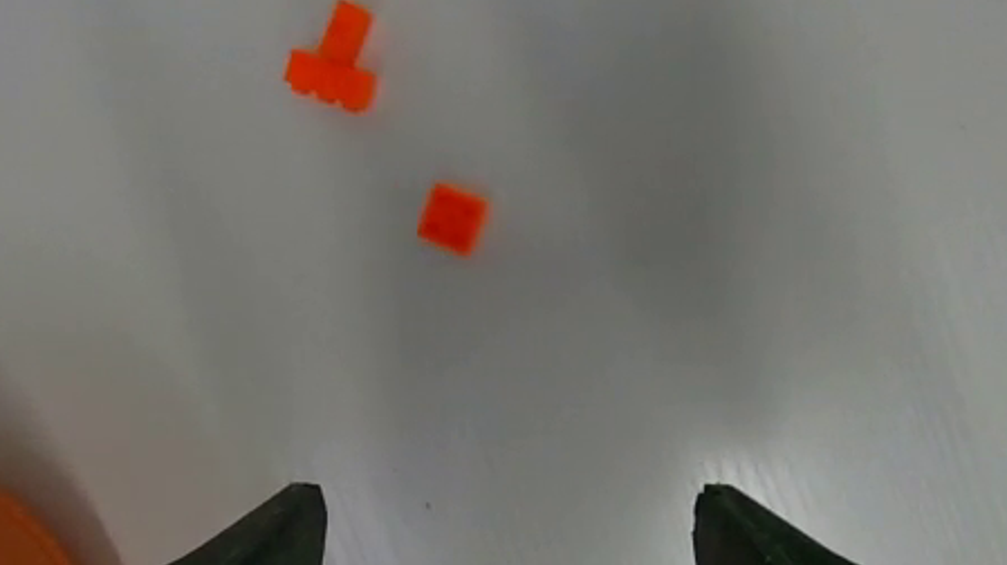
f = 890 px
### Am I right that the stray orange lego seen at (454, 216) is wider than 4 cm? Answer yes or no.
no

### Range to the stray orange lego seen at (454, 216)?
25.0 cm

